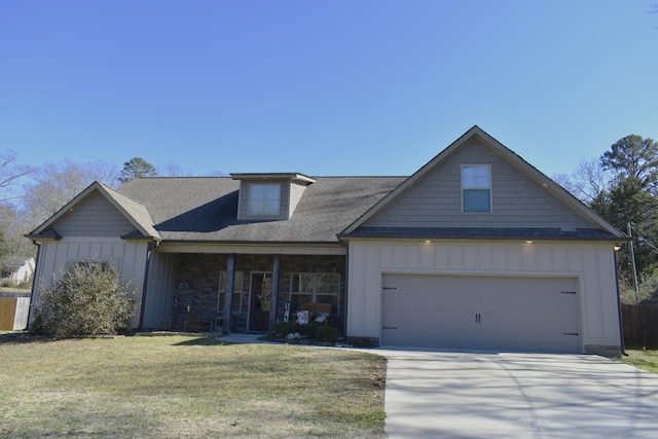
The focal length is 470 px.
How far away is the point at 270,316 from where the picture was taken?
47.4 feet

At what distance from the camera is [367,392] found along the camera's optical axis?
23.2 ft

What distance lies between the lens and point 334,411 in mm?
5980

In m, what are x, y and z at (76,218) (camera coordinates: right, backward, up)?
(-8.19, -15.21, 0.03)

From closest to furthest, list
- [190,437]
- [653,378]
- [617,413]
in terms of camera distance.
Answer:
1. [190,437]
2. [617,413]
3. [653,378]

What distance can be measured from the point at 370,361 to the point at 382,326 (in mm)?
3263

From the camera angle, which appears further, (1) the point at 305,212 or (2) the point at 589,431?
(1) the point at 305,212

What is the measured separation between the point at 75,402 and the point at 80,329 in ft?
24.3

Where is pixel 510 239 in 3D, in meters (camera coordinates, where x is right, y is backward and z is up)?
(4.76, -12.30, -0.51)

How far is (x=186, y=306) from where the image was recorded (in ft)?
54.1

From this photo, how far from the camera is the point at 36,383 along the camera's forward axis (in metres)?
7.62

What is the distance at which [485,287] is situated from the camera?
12.6 m

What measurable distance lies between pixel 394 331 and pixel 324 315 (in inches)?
100

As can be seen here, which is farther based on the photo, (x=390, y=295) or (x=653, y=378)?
(x=390, y=295)

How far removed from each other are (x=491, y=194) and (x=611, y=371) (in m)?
5.35

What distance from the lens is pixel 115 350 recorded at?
430 inches

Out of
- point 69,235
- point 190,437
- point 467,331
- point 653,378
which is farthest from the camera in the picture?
point 69,235

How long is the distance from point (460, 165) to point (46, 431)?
11357 mm

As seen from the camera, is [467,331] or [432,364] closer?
[432,364]

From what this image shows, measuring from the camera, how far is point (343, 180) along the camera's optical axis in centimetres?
1953

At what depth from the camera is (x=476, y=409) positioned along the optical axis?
20.8ft

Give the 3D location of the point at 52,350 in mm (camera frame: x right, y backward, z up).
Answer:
(-6525, -11078, -3087)

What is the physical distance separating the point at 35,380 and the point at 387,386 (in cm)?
586
